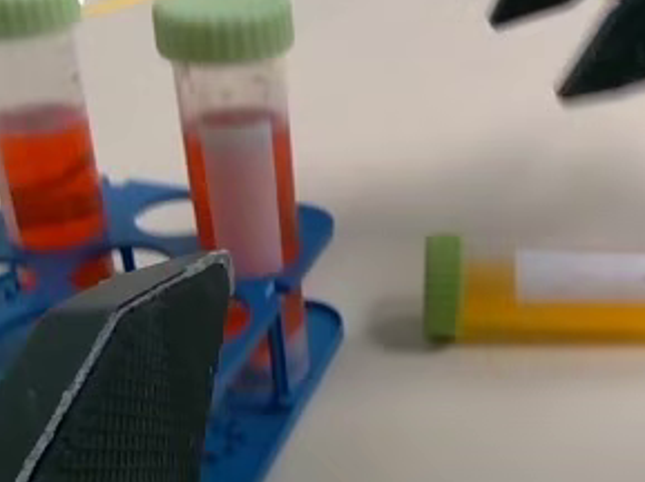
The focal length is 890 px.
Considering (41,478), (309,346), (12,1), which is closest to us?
(41,478)

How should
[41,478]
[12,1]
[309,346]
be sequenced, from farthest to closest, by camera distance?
1. [309,346]
2. [12,1]
3. [41,478]

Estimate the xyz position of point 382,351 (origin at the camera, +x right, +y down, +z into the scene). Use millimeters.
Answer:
(20, 36, 288)

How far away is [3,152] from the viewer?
255 mm

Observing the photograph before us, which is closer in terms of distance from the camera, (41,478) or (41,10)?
(41,478)

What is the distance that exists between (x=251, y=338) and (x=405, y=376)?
70 millimetres

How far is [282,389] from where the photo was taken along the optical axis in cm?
25.7

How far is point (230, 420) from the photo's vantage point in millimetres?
253

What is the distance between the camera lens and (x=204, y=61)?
0.216m

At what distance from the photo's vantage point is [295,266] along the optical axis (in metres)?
0.252

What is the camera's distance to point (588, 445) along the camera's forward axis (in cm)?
24.5

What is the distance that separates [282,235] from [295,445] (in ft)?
0.195

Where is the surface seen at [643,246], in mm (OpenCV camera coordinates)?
(128, 2, 336)

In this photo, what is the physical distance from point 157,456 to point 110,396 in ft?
0.036

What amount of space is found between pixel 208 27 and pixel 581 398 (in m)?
0.153

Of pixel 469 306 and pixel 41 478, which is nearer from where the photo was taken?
pixel 41 478

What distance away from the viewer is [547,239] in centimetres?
34.2

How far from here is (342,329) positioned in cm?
29.4

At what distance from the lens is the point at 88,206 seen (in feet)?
0.884

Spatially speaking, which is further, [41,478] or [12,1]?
[12,1]

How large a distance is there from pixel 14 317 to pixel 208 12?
0.303 ft

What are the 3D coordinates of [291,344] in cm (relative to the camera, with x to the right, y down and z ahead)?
(-0.8, 3.0, 26.3)

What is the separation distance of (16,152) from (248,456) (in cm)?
10.5
